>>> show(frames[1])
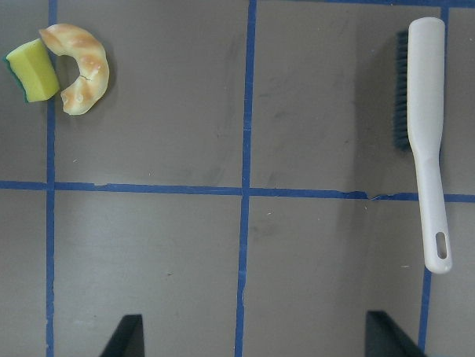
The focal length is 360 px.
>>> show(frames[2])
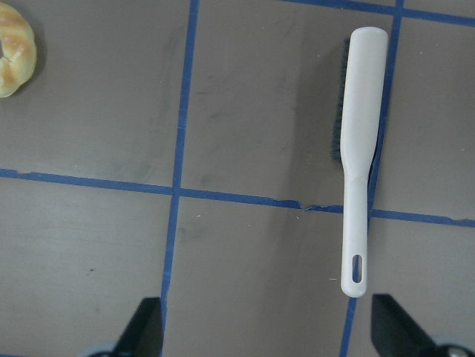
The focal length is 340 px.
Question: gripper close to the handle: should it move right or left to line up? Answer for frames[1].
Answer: right

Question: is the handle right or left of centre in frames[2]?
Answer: right

